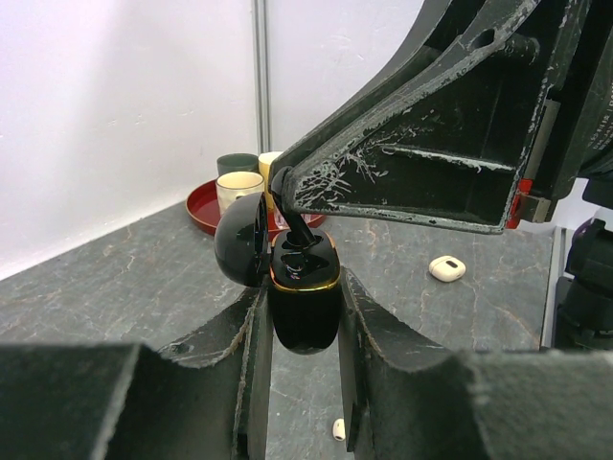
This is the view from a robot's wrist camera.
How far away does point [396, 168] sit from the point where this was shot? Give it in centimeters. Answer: 12.8
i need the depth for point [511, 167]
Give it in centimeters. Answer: 12.9
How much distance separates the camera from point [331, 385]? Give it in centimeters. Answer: 40.9
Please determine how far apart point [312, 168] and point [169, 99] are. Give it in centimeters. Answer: 75.0
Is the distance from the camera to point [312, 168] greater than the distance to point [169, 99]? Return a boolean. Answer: False
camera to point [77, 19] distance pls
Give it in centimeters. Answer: 58.4
